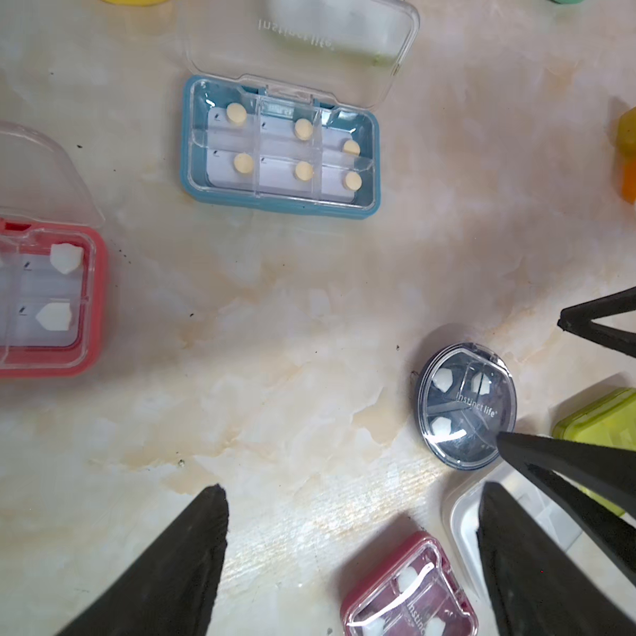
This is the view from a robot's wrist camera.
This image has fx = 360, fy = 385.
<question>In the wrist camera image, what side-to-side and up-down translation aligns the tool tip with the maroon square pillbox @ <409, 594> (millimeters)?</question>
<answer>It needs 37 millimeters to the right and 142 millimeters down.</answer>
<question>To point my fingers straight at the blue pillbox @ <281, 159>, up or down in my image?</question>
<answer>Up in the wrist-cam view.</answer>
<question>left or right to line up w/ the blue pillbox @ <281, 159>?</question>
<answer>That's left.</answer>
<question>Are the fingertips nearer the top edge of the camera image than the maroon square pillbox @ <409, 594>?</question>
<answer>Yes.</answer>
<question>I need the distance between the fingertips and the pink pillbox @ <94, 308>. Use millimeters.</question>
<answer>Looks like 148 millimeters.</answer>
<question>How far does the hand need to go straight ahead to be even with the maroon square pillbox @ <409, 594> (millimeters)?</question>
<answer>Looks like 51 millimeters.</answer>
